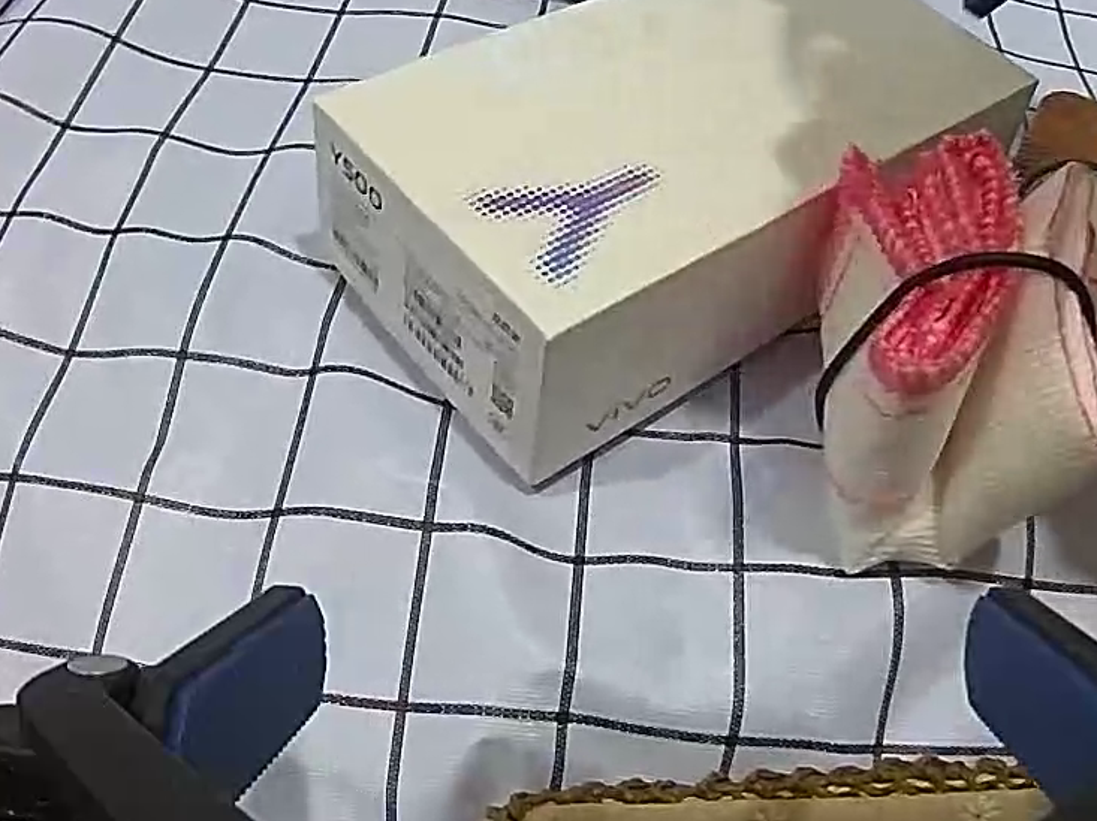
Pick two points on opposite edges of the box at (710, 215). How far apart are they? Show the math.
Physical size ≈ 10.1 cm
Edge pixels: (578, 3), (783, 331)
Size in the image = sqrt((783 - 578)^2 + (331 - 3)^2) = 387 px
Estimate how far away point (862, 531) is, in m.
0.229
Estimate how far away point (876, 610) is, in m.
0.232
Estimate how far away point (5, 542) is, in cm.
22.2
